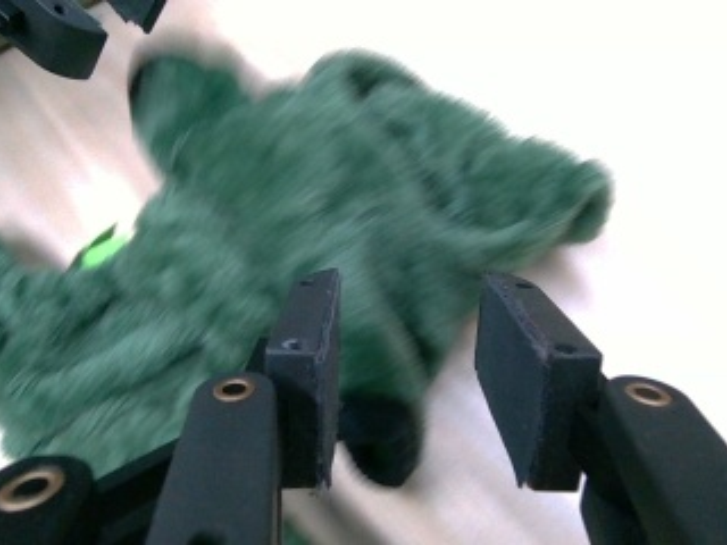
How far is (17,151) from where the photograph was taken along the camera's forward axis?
0.245m

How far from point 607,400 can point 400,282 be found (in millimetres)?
69

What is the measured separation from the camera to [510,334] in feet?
0.266

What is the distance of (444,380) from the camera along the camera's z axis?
16.9 centimetres

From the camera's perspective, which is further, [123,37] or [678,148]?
[123,37]

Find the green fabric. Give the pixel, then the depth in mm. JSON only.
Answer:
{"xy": [357, 180], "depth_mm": 136}

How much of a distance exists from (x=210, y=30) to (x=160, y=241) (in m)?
0.192

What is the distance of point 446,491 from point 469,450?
14 millimetres

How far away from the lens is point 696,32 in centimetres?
23.7

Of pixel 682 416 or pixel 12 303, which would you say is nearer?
pixel 682 416

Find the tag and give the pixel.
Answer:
(101, 246)

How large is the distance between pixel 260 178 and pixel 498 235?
6.9 cm

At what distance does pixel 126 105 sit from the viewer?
252 millimetres

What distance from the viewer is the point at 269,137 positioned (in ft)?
0.486

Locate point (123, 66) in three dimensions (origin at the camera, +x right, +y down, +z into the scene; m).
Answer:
(-0.131, -0.113, 0.268)

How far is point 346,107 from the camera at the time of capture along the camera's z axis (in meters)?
0.154

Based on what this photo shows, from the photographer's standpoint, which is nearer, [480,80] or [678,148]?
[678,148]

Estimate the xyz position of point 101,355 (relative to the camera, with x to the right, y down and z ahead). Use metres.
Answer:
(-0.082, 0.026, 0.153)

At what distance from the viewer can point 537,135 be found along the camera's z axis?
21.6 cm
